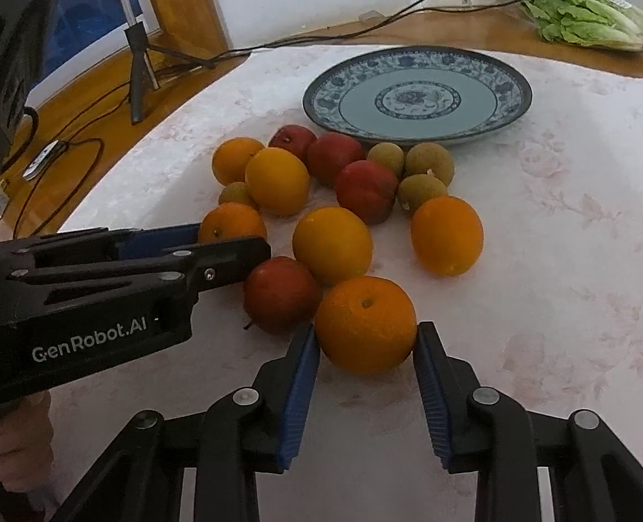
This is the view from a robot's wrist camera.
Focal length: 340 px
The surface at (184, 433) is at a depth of 71 mm.
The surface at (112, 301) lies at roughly 72 mm from the camera.
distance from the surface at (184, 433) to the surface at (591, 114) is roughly 317 mm
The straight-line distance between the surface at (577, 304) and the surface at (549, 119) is 160 mm.
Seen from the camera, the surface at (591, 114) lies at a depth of 193 mm.
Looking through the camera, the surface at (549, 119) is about 199 mm away.
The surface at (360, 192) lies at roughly 160 mm from the camera.
